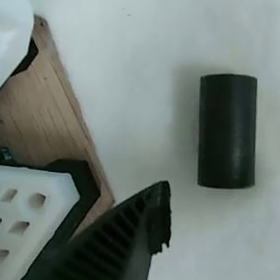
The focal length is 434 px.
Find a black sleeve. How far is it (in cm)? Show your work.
Position in the image: (227, 129)
Opposite edges: (226, 188), (228, 74)
Size in the image = √((228 - 226)² + (188 - 74)²) = 114 px
Real size ≈ 3.6 cm
Depth = focal length × real size / size in the image = 434 × 3.6 / 114 = 13.7 cm
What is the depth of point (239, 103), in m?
0.135
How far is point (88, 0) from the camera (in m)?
0.151
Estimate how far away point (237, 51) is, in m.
0.149
